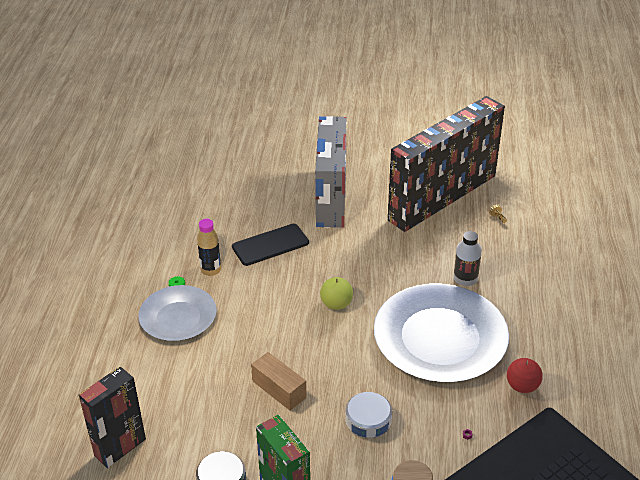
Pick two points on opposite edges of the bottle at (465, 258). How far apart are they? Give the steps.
Physical size: about 4.9 cm
Edges: (456, 257), (480, 260)
Size in pixels = sqrt((480 - 456)^2 + (260 - 257)^2) = 24 px
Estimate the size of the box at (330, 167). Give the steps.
Physical size: about 25.3 cm
Edges: (329, 226), (331, 117)
Size in pixels = sqrt((331 - 329)^2 + (226 - 117)^2) = 109 px
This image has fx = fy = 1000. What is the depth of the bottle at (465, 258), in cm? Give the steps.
Depth = focal length * physical size / size in pixels = 1000 * 4.9 / 24 = 204.2 cm
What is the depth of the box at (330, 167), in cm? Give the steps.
Depth = focal length * physical size / size in pixels = 1000 * 25.3 / 109 = 232.1 cm
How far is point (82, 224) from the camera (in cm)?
226.5
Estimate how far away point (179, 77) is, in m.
2.72
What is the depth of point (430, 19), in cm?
295.1
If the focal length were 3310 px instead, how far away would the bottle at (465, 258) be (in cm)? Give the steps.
Depth = focal length * physical size / size in pixels = 3310 * 4.9 / 24 = 675.8 cm
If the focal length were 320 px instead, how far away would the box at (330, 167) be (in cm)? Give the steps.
Depth = focal length * physical size / size in pixels = 320 * 25.3 / 109 = 74.3 cm
